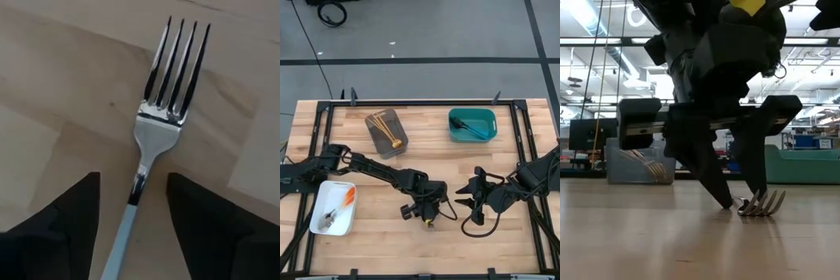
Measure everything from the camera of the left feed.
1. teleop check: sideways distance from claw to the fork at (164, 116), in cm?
right: 1.1
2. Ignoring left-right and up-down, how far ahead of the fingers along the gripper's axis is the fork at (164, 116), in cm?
1.2
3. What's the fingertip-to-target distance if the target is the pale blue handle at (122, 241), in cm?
2.5
